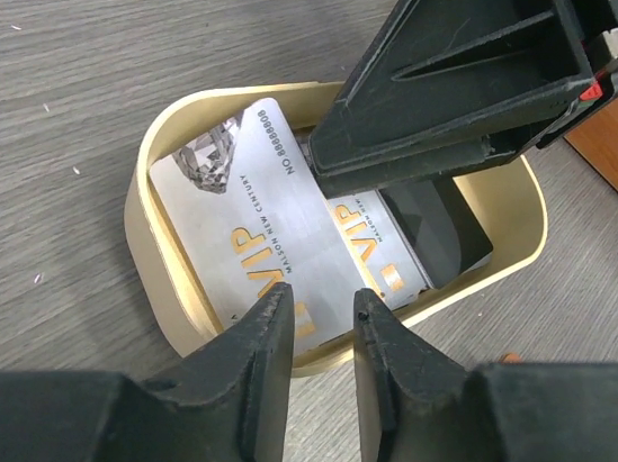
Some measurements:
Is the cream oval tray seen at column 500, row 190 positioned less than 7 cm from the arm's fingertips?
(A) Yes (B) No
B
